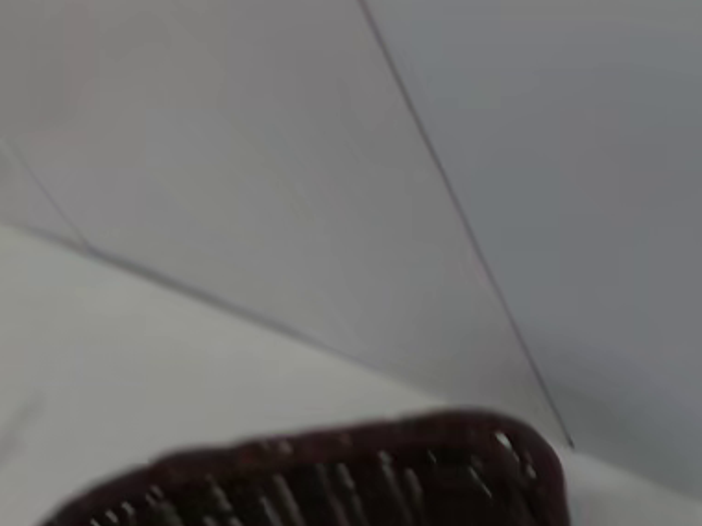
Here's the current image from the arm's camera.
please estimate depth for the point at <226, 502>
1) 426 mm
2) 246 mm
1
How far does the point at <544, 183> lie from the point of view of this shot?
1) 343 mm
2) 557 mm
1
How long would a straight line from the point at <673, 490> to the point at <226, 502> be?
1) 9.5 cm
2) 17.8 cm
2
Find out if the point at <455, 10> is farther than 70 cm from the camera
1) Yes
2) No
2
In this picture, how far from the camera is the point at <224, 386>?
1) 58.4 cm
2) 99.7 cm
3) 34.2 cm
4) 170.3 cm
1
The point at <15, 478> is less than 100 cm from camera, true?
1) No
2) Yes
2
